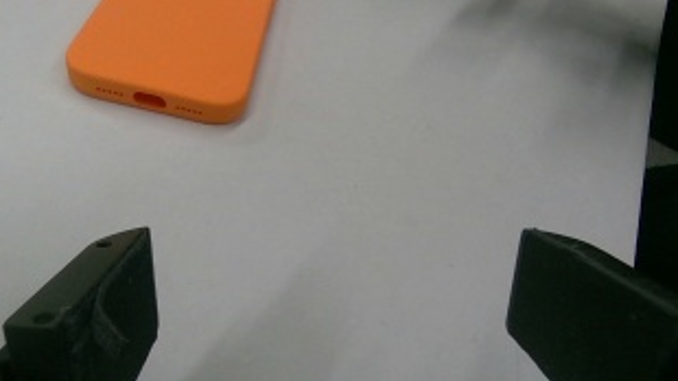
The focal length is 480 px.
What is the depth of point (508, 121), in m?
0.241
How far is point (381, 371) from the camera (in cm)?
14.9
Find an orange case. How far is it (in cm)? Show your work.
Position in the image: (167, 47)
Opposite edges: (68, 54), (259, 54)
Size in pixels = 259 - 68 = 191 px
Real size ≈ 7.9 cm
Distance from the camera = focal length * real size / size in pixels = 480 * 7.9 / 191 = 19.9 cm
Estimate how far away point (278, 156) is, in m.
0.194
